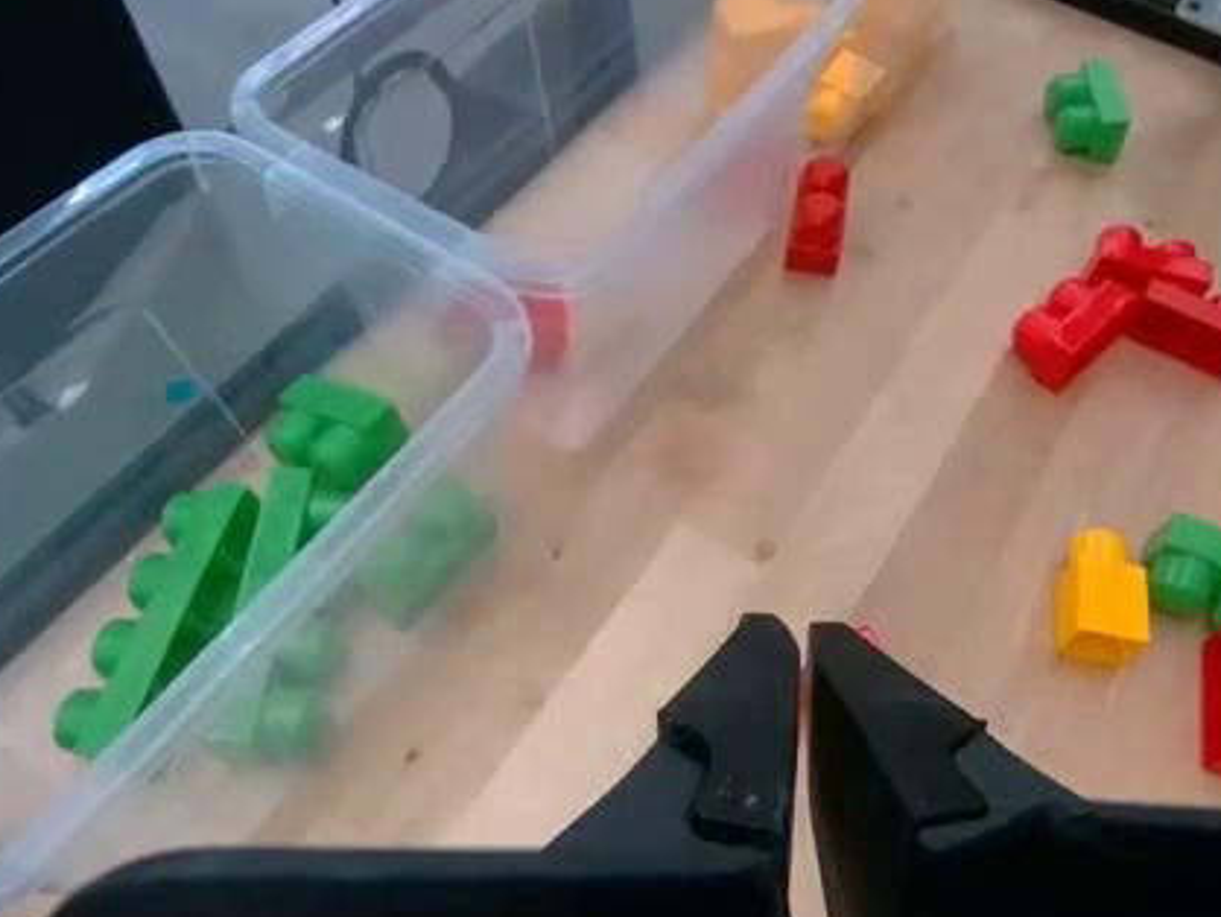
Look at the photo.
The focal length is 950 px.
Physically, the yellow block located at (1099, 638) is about 6.1 cm in length.
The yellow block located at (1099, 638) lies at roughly 41.3 cm from the camera.
